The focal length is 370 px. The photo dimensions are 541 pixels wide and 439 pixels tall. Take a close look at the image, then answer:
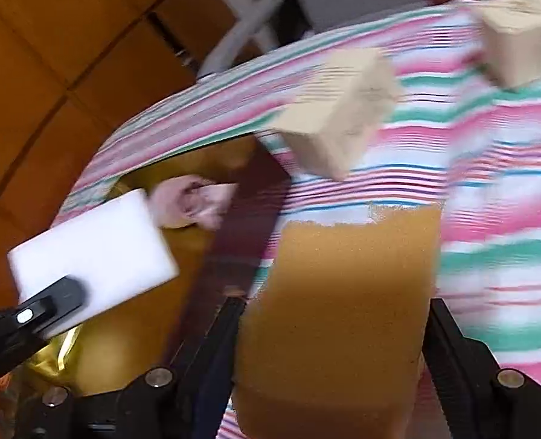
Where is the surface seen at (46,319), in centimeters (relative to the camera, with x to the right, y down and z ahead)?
(-13.7, 6.0, 18.8)

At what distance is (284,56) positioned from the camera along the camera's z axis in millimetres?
476

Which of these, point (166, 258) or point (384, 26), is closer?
point (166, 258)

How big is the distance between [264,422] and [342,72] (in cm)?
23.6

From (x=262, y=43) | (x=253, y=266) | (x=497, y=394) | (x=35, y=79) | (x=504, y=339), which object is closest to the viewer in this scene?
(x=497, y=394)

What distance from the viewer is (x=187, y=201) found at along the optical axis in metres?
0.33

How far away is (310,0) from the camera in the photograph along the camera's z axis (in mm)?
910

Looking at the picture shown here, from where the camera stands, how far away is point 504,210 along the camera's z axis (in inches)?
6.70

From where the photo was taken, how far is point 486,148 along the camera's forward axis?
200 mm

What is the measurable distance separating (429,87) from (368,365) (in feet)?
0.84

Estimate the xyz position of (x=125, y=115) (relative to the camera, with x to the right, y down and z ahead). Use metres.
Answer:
(-0.464, -0.316, 1.071)

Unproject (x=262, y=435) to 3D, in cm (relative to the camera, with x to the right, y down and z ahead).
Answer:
(-0.5, 6.4, 9.8)

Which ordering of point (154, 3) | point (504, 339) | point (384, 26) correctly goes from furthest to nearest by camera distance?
point (154, 3) > point (384, 26) > point (504, 339)

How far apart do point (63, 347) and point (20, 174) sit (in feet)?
2.17

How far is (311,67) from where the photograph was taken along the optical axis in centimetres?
40.7

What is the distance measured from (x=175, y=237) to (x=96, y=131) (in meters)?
0.81

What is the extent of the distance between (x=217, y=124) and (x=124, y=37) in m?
0.85

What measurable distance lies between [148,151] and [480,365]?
596 millimetres

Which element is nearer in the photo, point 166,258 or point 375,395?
point 375,395

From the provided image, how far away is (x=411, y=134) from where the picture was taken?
0.833ft

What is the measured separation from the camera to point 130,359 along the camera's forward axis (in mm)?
308

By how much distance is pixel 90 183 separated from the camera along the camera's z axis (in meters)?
0.74
